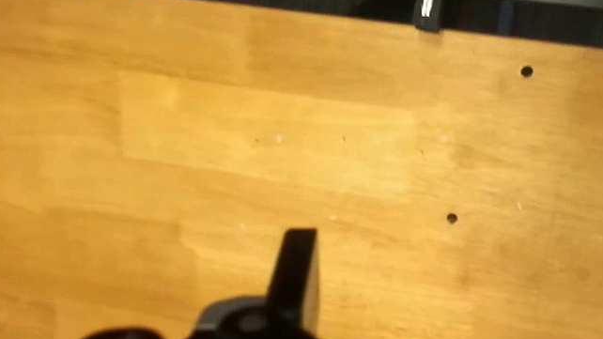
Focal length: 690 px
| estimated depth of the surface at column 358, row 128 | 58 centimetres. |
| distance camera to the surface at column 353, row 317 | 61 centimetres. |
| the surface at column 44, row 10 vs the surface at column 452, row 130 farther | The surface at column 44, row 10. |
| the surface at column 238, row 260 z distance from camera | 64 centimetres. |
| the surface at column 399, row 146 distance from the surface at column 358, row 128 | 4 centimetres. |
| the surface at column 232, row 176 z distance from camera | 63 centimetres. |
